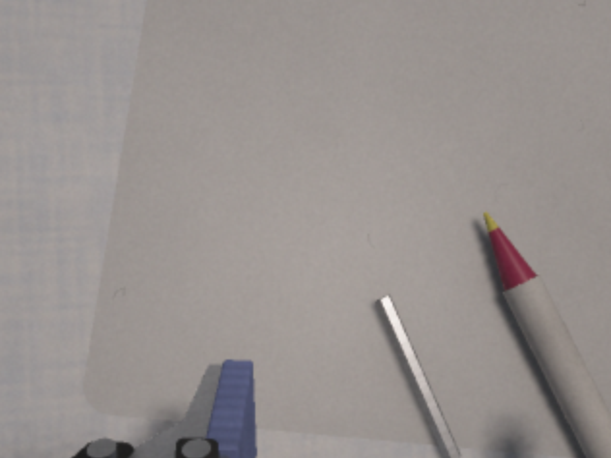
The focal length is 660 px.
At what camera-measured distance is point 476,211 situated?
22.8cm

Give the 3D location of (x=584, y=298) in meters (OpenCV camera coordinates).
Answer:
(0.100, 0.025, 0.227)

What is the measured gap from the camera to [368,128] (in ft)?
0.748

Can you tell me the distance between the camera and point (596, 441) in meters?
0.203

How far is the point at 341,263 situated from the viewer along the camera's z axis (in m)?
0.216

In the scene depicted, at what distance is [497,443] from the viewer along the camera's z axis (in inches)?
8.27

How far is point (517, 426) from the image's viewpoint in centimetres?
21.3

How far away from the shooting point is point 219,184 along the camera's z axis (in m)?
0.215

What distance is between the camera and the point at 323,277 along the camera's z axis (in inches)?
8.42

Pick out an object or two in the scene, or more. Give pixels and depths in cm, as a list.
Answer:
- marker [579, 397]: 20.5 cm

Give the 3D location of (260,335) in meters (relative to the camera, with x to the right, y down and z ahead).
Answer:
(-0.014, 0.034, 0.206)
